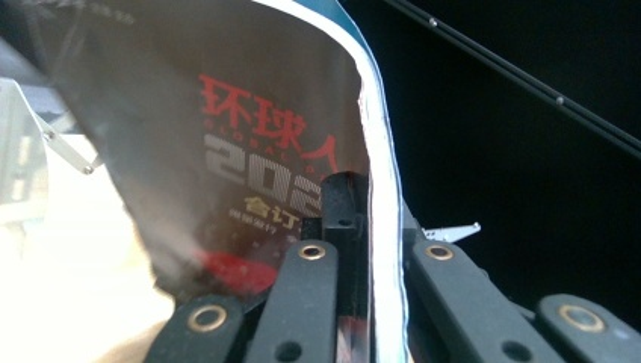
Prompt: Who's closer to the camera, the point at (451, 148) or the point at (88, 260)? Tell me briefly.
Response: That's the point at (88, 260).

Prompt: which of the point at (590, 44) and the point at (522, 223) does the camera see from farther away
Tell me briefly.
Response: I think the point at (522, 223).

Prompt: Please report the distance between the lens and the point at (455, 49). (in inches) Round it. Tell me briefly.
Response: 45 in.

